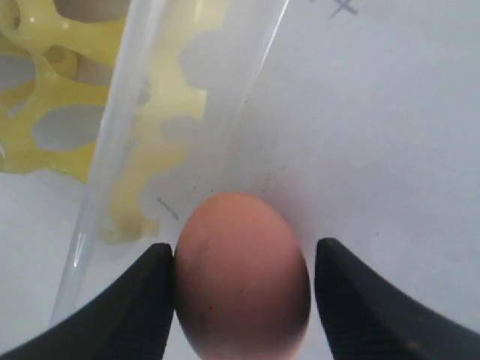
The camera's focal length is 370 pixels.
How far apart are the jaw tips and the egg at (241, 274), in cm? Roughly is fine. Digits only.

2

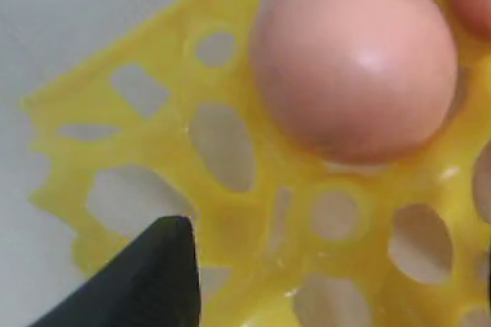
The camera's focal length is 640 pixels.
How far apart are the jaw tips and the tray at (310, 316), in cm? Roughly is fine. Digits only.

5

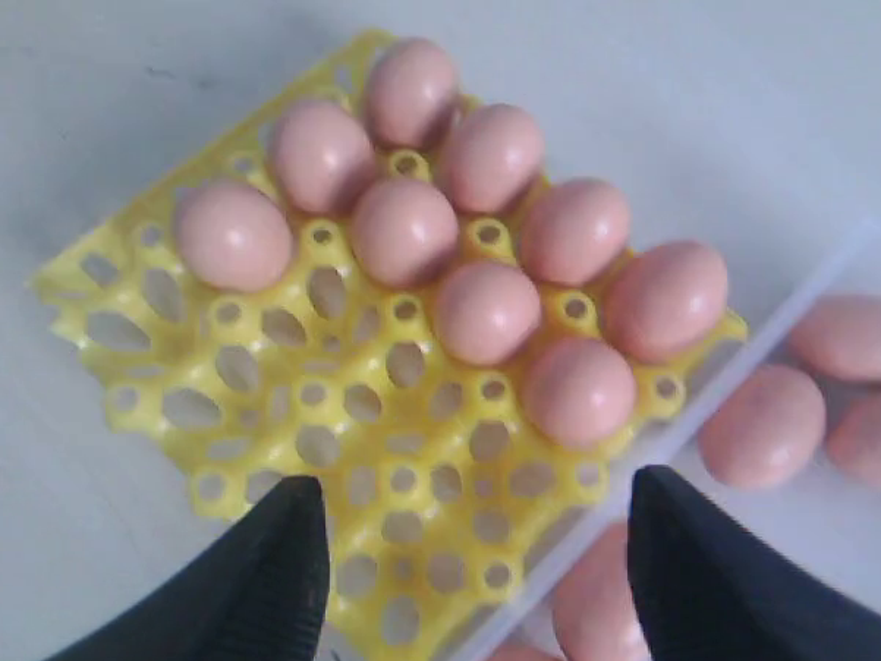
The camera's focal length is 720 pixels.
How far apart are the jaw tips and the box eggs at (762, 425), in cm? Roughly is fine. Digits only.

19

